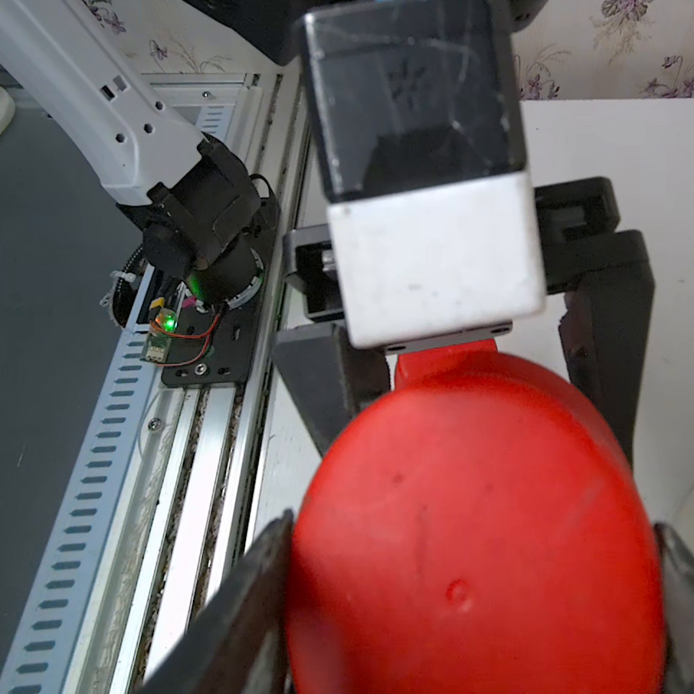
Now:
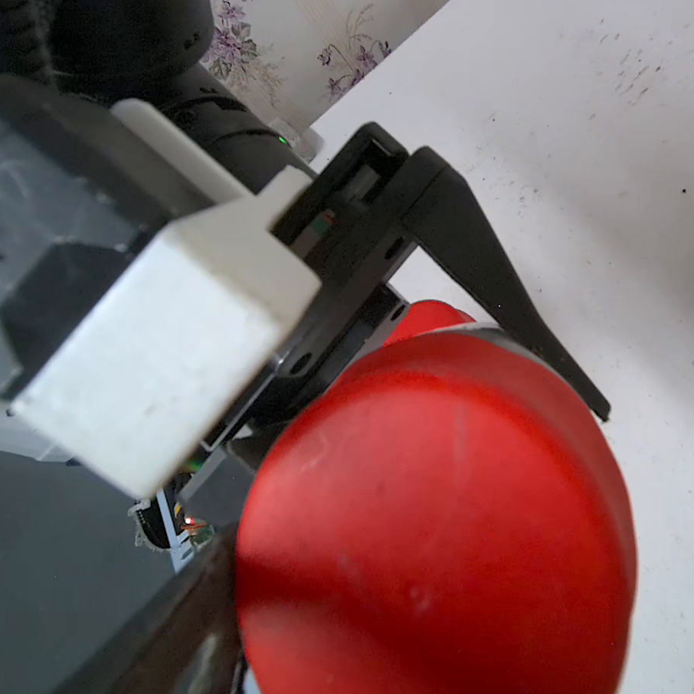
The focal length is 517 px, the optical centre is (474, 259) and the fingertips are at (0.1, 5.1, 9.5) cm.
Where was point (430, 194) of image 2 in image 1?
[619, 271]
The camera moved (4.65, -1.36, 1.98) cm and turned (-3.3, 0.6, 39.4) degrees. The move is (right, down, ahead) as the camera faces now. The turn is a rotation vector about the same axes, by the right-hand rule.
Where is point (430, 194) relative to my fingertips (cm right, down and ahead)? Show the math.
In image 1: (619, 271)
Lens distortion: small
Corrected for the turn = (619, 271) rotated by (3.3, -0.6, -39.4) degrees = (579, 150)
Disparity in x = 579 - 430 = 149 px
Pixels from centre = 579 - 474 = 105 px
Depth = (focal length × move right - pixels from centre × move ahead) / disparity = (517 × 4.65 - 105 × 1.98) / 149 = (2404.05 - 207.9) / 149 = 2196.15 / 149 = 14.7 cm
Right of the camera ≈ -1.3 cm
Down from the camera ≈ -1.7 cm
Offset = (right, down, depth) - fingertips = (-1.3, -1.7, 14.7) - (0.1, 5.1, 9.5) = (-1.4, -6.8, 5.2) cm
If I closed now, would that point be between the fingertips? no
